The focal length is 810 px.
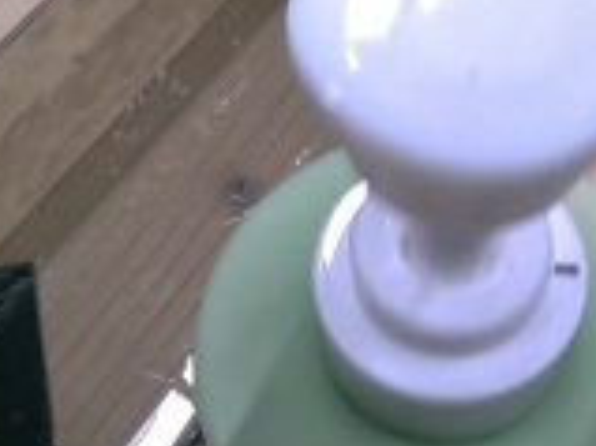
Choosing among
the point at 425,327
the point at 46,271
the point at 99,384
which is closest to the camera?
the point at 425,327

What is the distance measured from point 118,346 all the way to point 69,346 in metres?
0.020

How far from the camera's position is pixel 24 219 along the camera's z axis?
358 millimetres

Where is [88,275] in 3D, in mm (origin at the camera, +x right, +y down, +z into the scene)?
(-86, 22, 342)

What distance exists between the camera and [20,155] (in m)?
0.340

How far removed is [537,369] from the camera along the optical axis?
10.4 cm

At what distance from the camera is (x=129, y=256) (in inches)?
13.52

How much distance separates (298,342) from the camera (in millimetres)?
128

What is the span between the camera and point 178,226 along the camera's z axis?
348mm

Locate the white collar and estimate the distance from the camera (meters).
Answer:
(455,350), 0.101 meters

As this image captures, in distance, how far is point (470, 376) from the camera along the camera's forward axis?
0.336 feet

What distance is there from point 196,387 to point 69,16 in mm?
234

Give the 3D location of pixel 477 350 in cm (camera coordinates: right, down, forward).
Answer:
(2.3, 1.6, 10.1)

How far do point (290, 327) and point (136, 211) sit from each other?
0.234m

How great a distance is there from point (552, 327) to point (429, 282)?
2.1cm

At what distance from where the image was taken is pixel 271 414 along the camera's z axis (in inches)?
4.90

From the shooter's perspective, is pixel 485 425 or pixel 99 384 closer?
pixel 485 425

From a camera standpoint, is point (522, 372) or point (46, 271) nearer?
point (522, 372)
